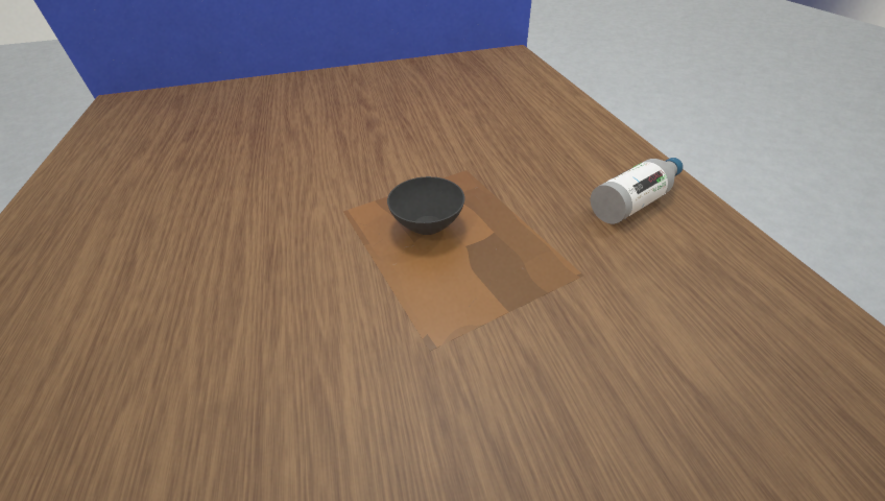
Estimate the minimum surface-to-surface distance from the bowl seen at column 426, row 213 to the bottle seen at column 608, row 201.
19.4 centimetres
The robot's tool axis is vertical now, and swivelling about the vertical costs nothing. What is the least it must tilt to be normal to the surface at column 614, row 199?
90 deg
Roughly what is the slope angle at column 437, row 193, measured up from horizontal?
58 deg
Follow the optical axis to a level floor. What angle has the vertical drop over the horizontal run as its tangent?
43 deg
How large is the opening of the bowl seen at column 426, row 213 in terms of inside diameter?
10.7 centimetres
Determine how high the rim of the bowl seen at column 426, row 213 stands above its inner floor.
4.9 centimetres
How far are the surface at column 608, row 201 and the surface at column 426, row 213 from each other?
27.1 centimetres
